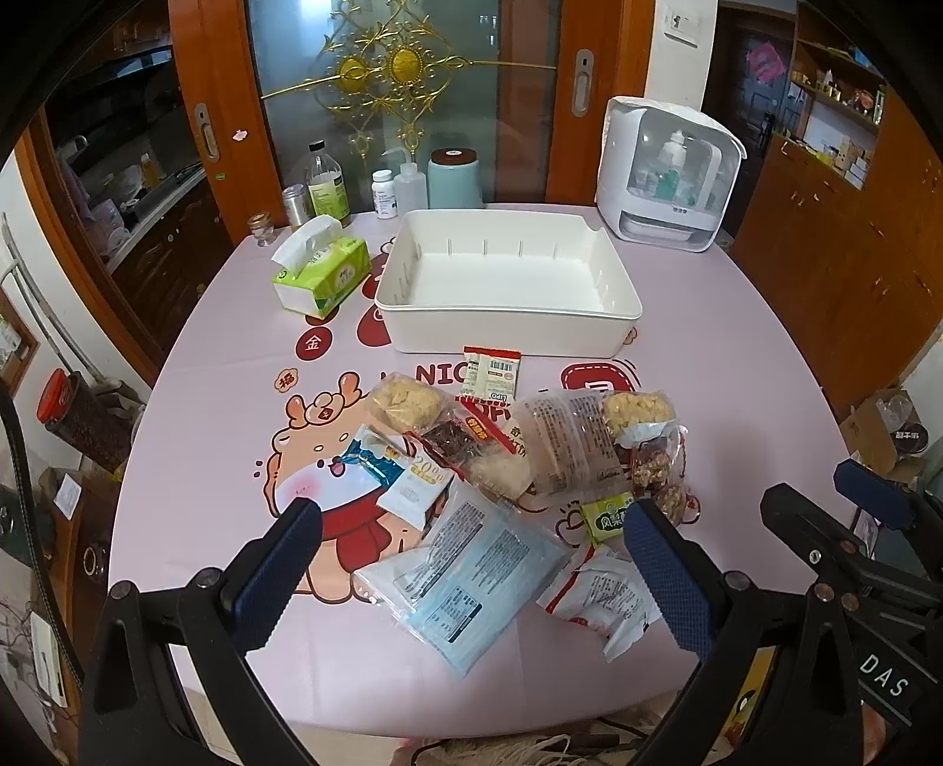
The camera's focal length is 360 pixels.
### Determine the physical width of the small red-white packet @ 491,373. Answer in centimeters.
Roughly 6.0 centimeters

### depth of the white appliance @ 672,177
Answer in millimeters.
Roughly 515 millimeters

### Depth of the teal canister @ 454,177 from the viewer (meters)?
Roughly 0.584 meters

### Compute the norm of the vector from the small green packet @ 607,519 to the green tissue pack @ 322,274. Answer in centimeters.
Roughly 47.4 centimeters

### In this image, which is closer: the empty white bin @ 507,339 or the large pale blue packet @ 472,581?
The large pale blue packet

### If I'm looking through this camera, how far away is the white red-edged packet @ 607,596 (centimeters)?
Roughly 25.3 centimeters

